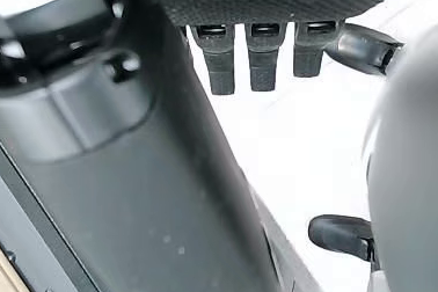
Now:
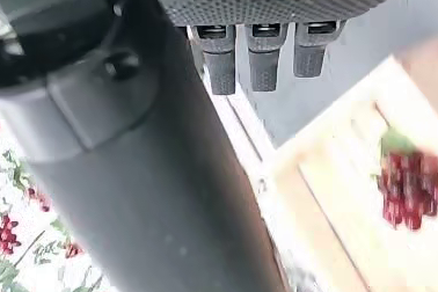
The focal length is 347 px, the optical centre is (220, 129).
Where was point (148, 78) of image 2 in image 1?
on the gripper
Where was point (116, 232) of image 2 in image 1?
on the gripper
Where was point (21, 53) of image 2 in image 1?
on the gripper
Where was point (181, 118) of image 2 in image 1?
on the gripper
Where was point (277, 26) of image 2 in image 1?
on the gripper
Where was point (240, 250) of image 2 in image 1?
on the gripper
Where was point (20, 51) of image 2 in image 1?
on the gripper
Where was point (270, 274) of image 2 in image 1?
on the gripper
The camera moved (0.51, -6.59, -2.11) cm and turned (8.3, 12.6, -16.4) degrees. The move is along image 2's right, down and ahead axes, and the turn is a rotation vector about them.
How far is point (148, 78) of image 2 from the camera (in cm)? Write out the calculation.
In image 1: it moves with the camera, so can't triangulate
Depth ≈ 6.0 cm
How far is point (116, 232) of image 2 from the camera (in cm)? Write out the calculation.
In image 1: it moves with the camera, so can't triangulate
Depth ≈ 7.0 cm
